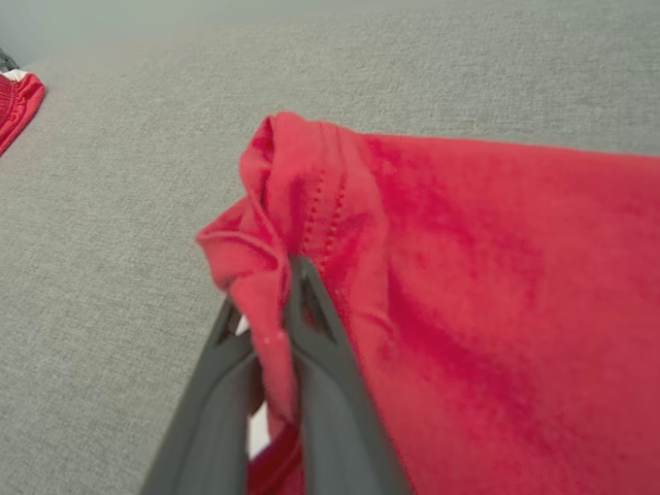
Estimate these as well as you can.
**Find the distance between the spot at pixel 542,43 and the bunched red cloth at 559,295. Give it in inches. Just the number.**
6.9

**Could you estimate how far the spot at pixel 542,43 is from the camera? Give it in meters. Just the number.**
0.263

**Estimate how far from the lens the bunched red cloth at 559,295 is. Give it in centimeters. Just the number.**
14.5

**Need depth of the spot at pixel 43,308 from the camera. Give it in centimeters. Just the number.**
23.4

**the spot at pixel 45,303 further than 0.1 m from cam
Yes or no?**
Yes

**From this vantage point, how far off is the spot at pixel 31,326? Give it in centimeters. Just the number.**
23.0

